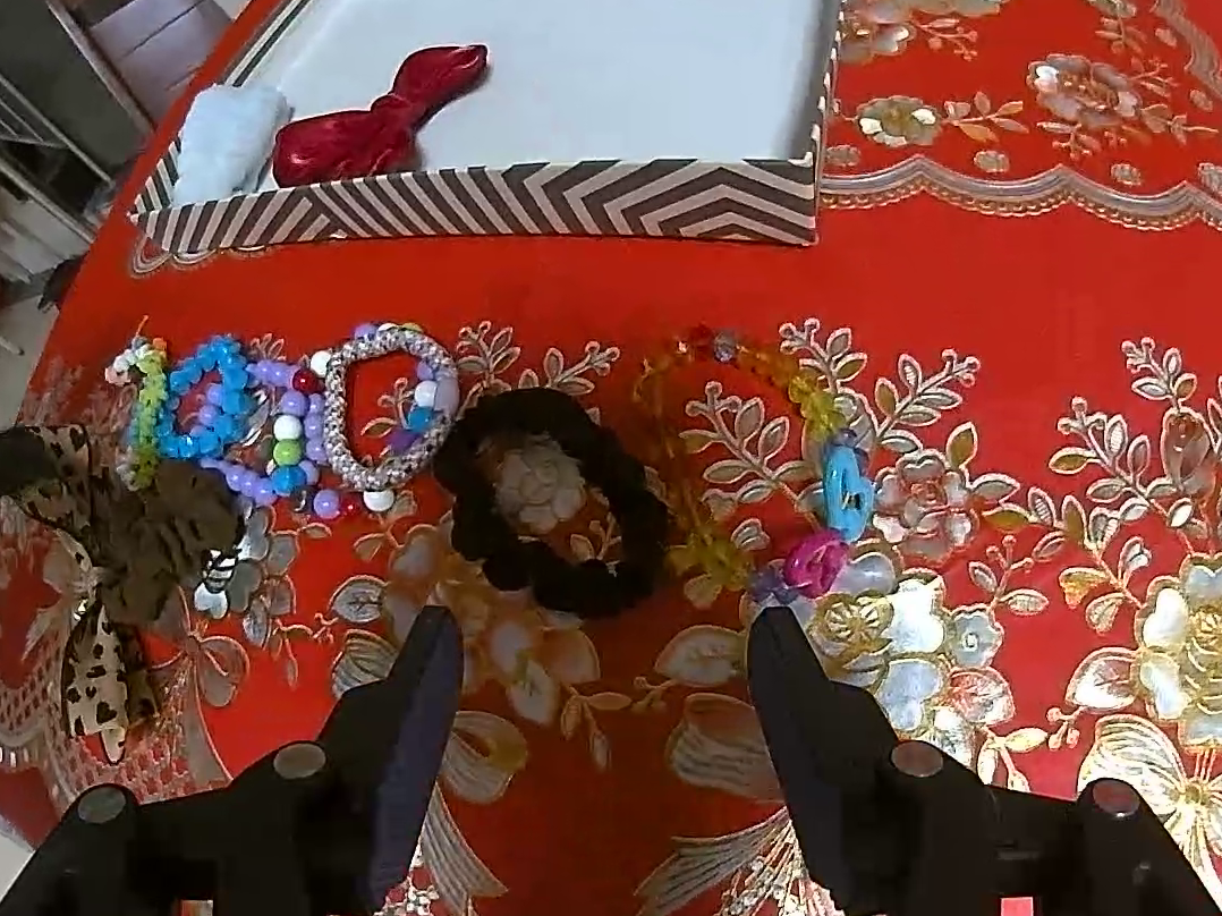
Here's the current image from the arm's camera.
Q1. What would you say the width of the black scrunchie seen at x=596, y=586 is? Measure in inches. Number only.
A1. 1.9

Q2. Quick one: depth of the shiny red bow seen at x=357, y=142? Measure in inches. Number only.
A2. 10.1

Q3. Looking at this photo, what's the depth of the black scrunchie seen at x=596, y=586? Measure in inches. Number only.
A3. 6.8

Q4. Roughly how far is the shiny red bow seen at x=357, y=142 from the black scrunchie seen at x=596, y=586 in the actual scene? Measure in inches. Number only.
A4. 8.1

